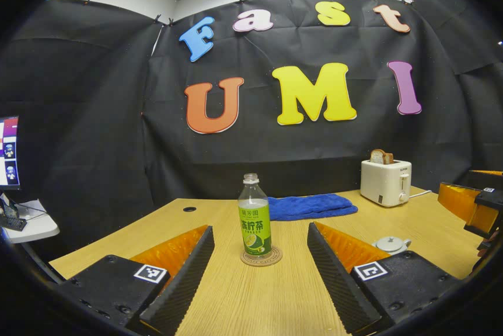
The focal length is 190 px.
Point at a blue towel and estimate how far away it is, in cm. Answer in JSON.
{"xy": [290, 208], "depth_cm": 61.9}
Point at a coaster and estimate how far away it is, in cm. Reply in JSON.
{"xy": [272, 256], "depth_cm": 34.9}
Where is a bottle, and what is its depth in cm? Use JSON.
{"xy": [251, 200], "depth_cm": 35.2}
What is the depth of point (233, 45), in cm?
89.6
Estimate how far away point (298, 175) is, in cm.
79.8
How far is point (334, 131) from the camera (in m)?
0.777
